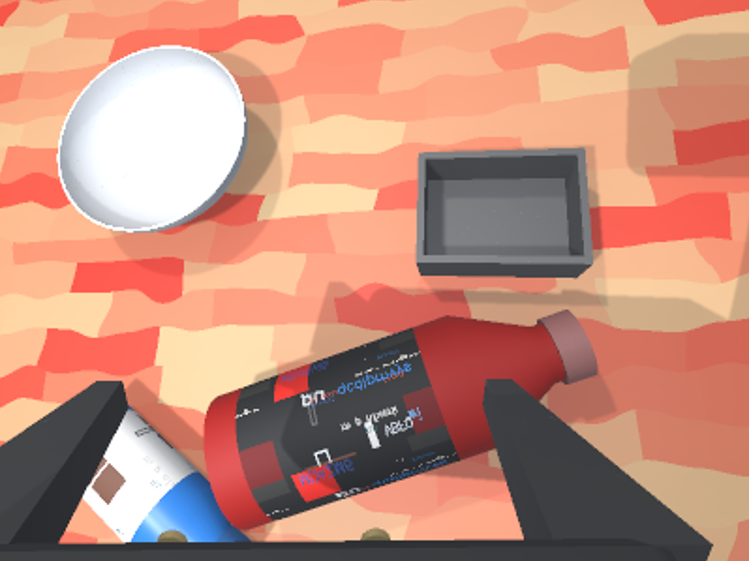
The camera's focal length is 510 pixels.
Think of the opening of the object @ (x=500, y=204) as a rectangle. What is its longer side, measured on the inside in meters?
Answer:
0.072
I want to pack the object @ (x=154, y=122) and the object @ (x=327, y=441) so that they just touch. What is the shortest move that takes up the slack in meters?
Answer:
0.092
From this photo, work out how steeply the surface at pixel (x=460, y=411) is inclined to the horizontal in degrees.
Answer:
20
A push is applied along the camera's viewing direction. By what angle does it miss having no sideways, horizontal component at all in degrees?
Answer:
14
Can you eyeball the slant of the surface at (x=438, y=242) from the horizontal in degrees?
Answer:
1
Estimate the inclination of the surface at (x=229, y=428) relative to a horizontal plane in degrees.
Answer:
25
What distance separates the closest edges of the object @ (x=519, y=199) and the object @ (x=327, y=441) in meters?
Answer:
0.020
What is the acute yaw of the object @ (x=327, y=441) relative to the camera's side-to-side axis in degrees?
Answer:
19
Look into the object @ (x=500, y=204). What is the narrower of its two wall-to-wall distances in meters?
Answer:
0.050
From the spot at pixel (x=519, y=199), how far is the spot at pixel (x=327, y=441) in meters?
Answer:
0.158
